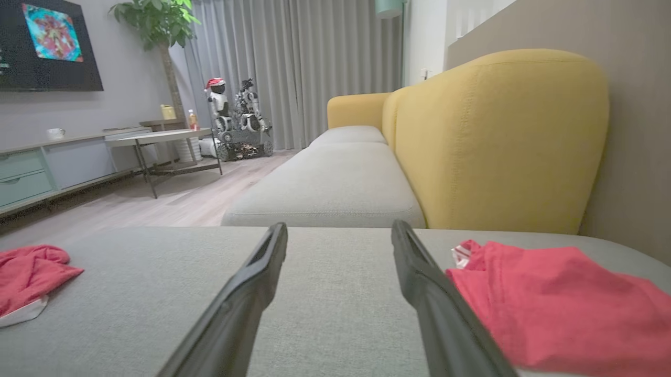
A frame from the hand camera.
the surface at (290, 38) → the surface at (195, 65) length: 144cm
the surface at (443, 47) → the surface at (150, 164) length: 286cm
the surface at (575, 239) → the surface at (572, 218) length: 15cm
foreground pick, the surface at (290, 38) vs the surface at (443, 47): the surface at (443, 47)
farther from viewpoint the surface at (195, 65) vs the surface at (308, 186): the surface at (195, 65)
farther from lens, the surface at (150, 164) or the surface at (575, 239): the surface at (150, 164)
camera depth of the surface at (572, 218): 54cm
